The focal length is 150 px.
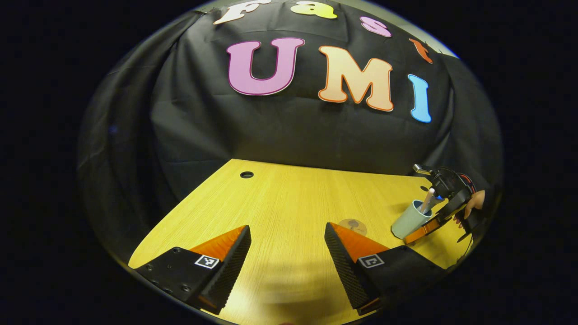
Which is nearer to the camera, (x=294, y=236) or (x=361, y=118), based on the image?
(x=294, y=236)

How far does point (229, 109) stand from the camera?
20.24 inches

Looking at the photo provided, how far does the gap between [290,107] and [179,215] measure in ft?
1.826

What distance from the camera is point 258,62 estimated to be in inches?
15.97

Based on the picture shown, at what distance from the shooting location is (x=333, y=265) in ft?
0.717

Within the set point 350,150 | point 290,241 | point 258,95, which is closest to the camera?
point 290,241

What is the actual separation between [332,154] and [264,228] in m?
0.458

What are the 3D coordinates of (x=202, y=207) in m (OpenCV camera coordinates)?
(-0.247, 0.138, 0.347)

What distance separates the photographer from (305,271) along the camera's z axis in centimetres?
20.8

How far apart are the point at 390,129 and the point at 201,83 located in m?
0.869

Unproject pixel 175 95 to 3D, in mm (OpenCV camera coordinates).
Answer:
(-518, -365, 435)

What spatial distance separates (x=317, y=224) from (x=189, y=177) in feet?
2.187

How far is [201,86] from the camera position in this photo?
0.442 meters

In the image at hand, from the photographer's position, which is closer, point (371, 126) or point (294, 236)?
point (294, 236)

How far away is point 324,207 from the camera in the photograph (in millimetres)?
407

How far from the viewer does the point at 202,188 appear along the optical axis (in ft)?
1.428

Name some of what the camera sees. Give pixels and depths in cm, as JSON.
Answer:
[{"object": "yellow desktop", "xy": [289, 198], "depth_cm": 44.0}]

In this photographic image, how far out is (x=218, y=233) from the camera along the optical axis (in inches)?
10.79
